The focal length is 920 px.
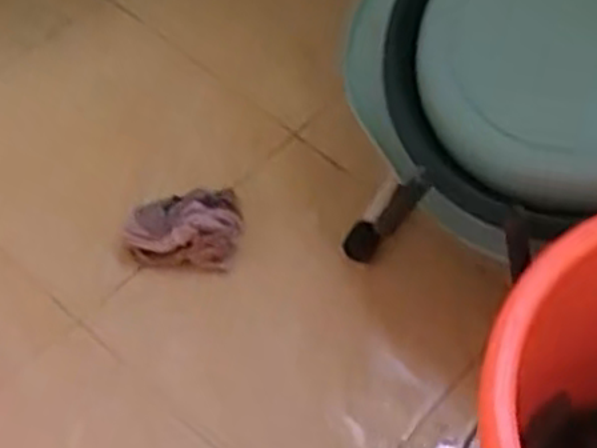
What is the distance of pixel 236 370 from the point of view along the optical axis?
2.811 feet

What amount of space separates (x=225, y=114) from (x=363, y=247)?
0.234 meters

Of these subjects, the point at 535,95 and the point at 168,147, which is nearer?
the point at 535,95

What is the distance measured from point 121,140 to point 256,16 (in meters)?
0.214

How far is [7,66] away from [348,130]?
40.4cm

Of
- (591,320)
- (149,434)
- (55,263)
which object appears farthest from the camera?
(55,263)

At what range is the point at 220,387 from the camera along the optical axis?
0.845 meters

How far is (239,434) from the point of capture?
0.819 meters

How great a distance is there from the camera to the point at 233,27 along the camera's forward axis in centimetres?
106.8

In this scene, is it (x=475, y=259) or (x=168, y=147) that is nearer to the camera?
(x=475, y=259)

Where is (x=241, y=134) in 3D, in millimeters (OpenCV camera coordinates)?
(-61, -98, 1006)

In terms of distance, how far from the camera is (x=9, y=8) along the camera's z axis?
1.086 meters

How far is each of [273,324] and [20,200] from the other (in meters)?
0.293

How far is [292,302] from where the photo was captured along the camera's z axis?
895 millimetres

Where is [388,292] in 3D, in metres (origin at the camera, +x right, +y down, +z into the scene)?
(0.087, 0.067, 0.894)

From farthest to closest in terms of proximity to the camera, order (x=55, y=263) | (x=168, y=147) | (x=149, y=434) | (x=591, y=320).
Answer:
(x=168, y=147)
(x=55, y=263)
(x=149, y=434)
(x=591, y=320)

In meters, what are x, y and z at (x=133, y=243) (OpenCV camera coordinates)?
(-0.156, 0.018, 0.886)

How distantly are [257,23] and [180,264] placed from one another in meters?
0.325

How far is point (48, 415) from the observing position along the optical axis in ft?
2.658

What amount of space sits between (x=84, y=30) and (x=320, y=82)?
29.4cm

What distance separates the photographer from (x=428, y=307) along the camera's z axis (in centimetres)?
88.0

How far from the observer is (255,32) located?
3.485 ft

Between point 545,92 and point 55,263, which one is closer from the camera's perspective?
point 545,92
